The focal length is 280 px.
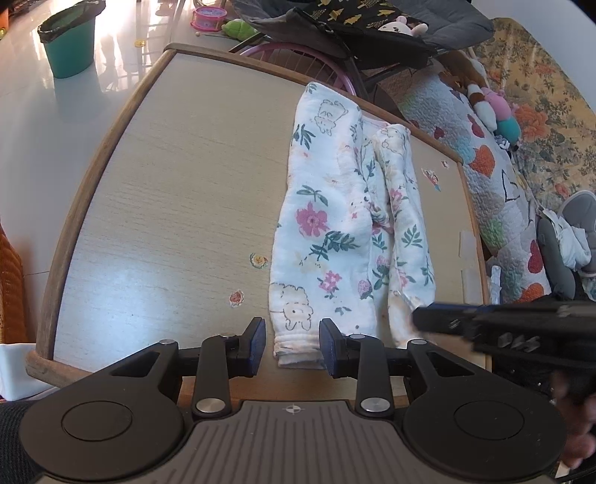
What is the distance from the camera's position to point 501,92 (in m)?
0.842

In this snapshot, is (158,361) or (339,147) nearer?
(158,361)

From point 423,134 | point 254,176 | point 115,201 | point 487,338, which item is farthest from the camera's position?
point 423,134

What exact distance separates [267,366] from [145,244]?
129 mm

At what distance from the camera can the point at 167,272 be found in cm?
19.0

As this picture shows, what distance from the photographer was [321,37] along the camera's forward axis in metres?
0.436

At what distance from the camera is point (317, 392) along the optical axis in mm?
201

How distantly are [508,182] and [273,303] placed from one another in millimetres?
890

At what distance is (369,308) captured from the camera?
0.719ft

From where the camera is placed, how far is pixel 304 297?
21.3cm

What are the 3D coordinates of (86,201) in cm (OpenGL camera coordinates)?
(-16.6, 4.4, -17.5)

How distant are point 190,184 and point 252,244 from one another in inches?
2.89

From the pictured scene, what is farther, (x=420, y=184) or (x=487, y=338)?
(x=420, y=184)

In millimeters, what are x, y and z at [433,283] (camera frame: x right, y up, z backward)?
(133, -25, -244)

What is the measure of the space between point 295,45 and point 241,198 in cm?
57.5

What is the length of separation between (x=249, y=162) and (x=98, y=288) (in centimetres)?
17.1

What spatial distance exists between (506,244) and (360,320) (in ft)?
2.418

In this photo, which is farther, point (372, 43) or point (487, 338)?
point (372, 43)

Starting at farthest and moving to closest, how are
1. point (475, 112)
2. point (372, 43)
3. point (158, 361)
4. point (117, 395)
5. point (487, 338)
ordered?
point (475, 112), point (372, 43), point (487, 338), point (158, 361), point (117, 395)

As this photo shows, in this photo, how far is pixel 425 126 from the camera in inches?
32.73

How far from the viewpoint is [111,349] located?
15.6 cm

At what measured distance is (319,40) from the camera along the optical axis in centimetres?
45.8

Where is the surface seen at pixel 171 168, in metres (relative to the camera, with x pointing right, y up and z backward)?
(-0.106, 0.077, -0.216)
